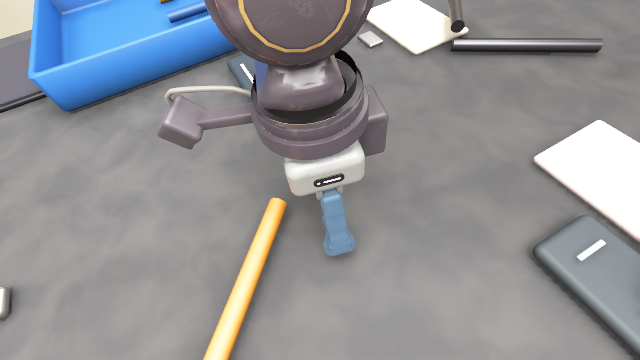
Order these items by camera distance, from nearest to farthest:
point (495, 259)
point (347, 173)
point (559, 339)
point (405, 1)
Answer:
1. point (347, 173)
2. point (559, 339)
3. point (495, 259)
4. point (405, 1)

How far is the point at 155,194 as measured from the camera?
0.983 feet

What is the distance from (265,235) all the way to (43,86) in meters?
0.332

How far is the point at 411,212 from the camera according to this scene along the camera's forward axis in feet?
0.864

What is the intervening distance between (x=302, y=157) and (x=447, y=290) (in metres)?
0.152

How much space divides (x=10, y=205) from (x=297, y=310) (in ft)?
1.044

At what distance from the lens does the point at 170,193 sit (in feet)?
0.980

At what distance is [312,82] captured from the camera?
0.439ft

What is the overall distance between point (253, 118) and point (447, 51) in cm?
32.5

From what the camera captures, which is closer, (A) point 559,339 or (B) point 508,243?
(A) point 559,339

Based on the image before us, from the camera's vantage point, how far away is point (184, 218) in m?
0.281

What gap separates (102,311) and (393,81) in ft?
1.201

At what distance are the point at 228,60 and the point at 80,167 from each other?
212 mm

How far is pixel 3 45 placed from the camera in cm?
51.0

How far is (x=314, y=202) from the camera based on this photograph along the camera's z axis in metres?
0.278

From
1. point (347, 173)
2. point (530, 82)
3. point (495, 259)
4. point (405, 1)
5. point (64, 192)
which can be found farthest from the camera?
point (405, 1)

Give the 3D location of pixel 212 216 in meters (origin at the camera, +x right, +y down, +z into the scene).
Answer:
(-0.099, 0.034, 0.279)

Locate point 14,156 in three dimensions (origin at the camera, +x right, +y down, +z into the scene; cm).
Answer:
(-35.4, -2.7, 35.0)

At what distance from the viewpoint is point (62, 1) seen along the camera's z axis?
1.714 ft

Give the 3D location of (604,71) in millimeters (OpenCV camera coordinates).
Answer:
(323, -123, 343)

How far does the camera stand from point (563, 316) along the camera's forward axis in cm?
20.8

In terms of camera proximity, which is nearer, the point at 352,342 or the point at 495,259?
the point at 352,342

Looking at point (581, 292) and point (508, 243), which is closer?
point (581, 292)
